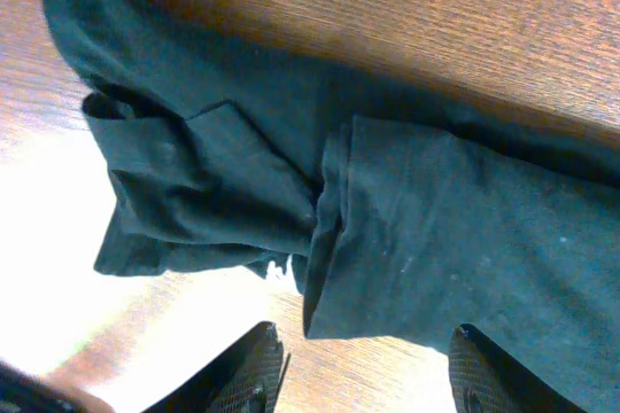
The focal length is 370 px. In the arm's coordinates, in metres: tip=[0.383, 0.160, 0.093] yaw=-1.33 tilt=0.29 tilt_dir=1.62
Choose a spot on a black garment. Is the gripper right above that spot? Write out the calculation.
Black garment: pixel (450, 236)
Where the gripper would land: (412, 225)
Offset right in the picture ≈ 0.016 m
Offset up in the picture ≈ -0.004 m
Picture right, in the arm's axes = (cos(yaw), sin(yaw)) = (cos(-1.33), sin(-1.33)) = (0.238, -0.971)
Picture up, in the arm's axes = (-sin(yaw), cos(yaw)) = (0.971, 0.238)
Move = offset right × picture right + offset up × picture up = 0.016 × (0.238, -0.971) + (-0.004) × (0.971, 0.238) = (0.000, -0.016) m
New position = tip + move = (0.383, 0.160) + (0.000, -0.016) = (0.383, 0.144) m
Distance to move = √(0.000² + (-0.016)²) = 0.016 m
Lined up (within 0.02 m)? 0.016 < 0.02, so yes
